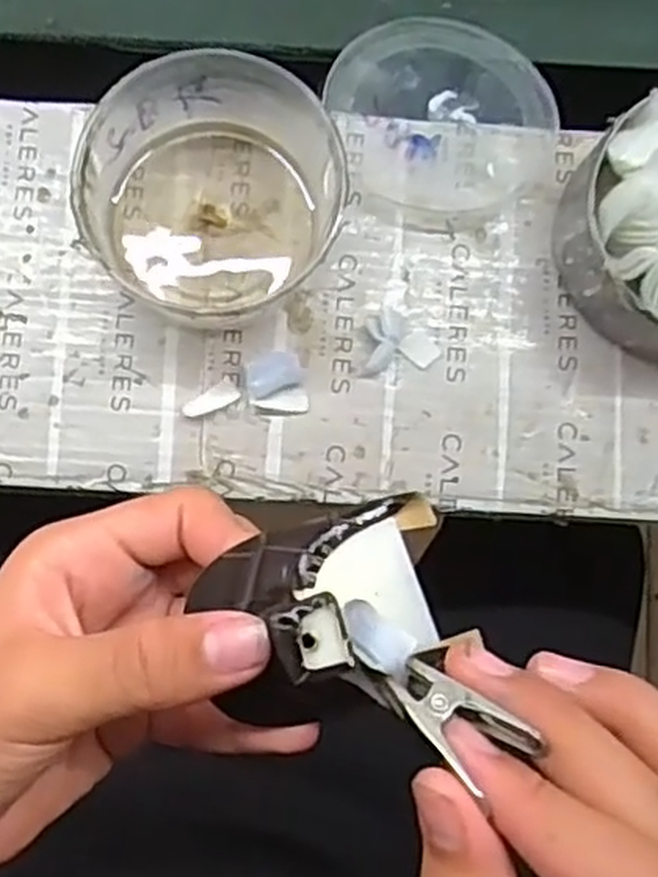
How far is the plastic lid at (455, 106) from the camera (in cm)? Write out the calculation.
Opposite edges: (323, 105), (557, 105)
Real size: about 11.9 cm
Apparent size = 557 - 323 = 234 px
Focal length: about 880 px
Depth = focal length * real size / apparent size = 880 * 11.9 / 234 = 44.8 cm
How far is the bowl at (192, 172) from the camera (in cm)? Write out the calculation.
Opposite edges: (209, 48), (209, 330)
Real size: about 13.1 cm
Apparent size = 330 - 48 = 282 px
Depth = focal length * real size / apparent size = 880 * 13.1 / 282 = 40.9 cm
